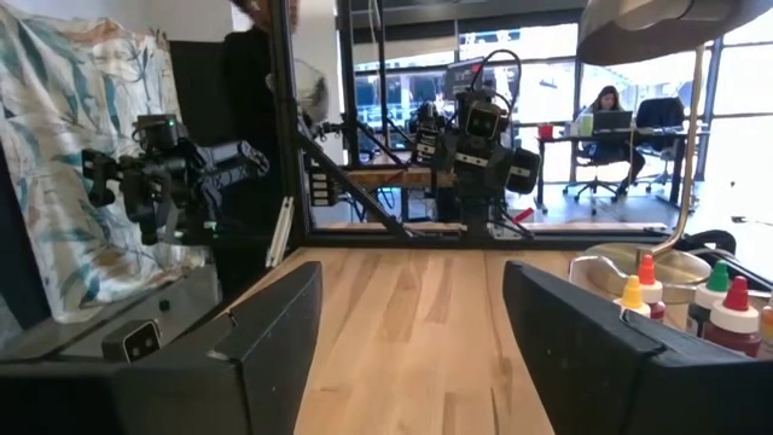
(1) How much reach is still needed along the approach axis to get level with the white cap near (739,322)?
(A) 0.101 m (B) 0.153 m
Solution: (B) 0.153 m
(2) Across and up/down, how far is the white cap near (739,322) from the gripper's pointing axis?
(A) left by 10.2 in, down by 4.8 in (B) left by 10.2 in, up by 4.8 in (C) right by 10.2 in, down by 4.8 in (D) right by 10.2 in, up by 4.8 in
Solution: (C) right by 10.2 in, down by 4.8 in
